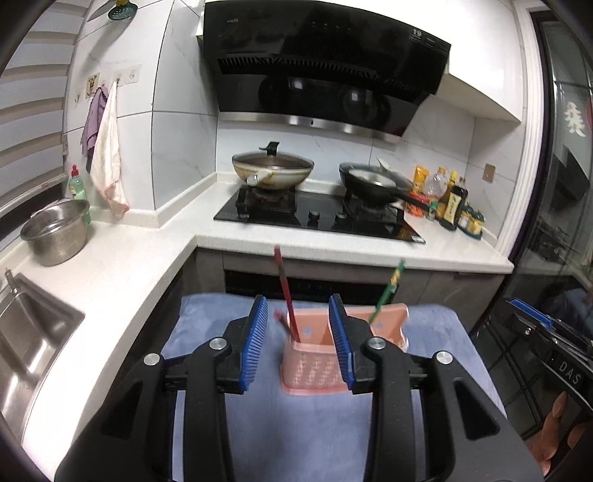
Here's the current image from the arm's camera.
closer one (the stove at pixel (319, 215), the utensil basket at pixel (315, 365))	utensil basket
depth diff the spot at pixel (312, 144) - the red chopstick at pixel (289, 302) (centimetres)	77.3
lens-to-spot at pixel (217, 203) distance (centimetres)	84.6
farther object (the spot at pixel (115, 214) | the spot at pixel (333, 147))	spot at pixel (333, 147)
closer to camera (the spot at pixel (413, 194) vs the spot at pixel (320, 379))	spot at pixel (320, 379)
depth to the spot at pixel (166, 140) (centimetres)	58.7
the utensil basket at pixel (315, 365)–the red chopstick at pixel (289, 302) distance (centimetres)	9.5
